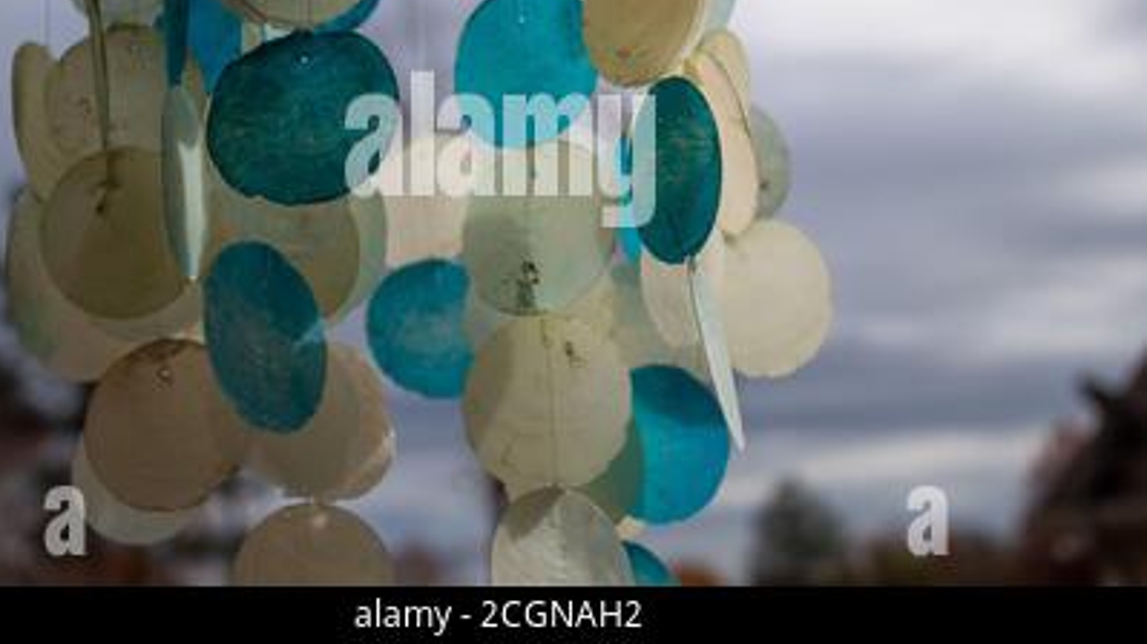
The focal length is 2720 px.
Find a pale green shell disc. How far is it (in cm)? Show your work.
Pixel: (50, 306)
Opposite edges: (12, 208), (87, 380)
Span in the image = √((87 - 12)² + (380 - 208)²) = 188 px
Real span ≈ 5.0 cm
Depth = focal length · real span / span in the image = 2720 · 5.0 / 188 = 72.3 cm
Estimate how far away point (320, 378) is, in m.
0.667
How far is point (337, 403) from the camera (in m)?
0.683
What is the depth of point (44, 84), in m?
0.713
